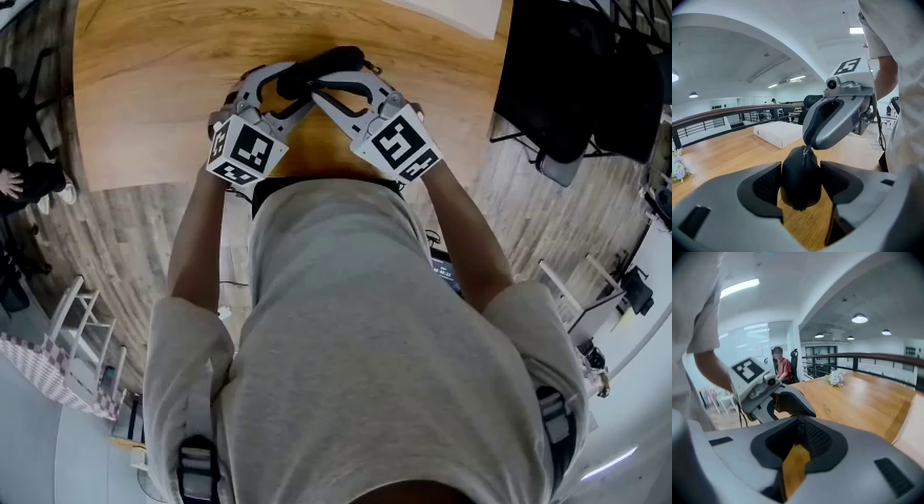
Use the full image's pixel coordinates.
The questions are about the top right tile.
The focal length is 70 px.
Input: how far away is the point at <820, 105> from the camera in this shot
(A) 13.4 cm
(B) 21.0 cm
Output: (A) 13.4 cm
Input: Camera distance of the point at <846, 87>?
(A) 5.7 cm
(B) 10.7 cm
Output: (B) 10.7 cm
Input: Quick one: depth of the point at <847, 155>?
(A) 42.7 cm
(B) 26.3 cm
Output: (B) 26.3 cm
Input: Between the point at <806, 74> and the point at <844, 133>, which is nearer the lens?
(A) the point at <806, 74>
(B) the point at <844, 133>
Output: (B) the point at <844, 133>
Input: Distance between the point at <799, 57> and the point at <847, 155> please
(A) 60.2 cm
(B) 112.1 cm
(C) 208.6 cm
Output: (C) 208.6 cm
Input: What depth would a depth sensor at the camera report for the point at <799, 57>?
(A) 269.9 cm
(B) 71.3 cm
(C) 138.7 cm
(D) 525.2 cm
Output: (C) 138.7 cm
Input: What's the depth to the point at <758, 172>?
(A) 7.1 cm
(B) 3.6 cm
Output: (A) 7.1 cm
Input: How far is the point at <846, 87> located from the point at <820, 105>?
(A) 7.7 cm
(B) 5.5 cm
Output: (B) 5.5 cm
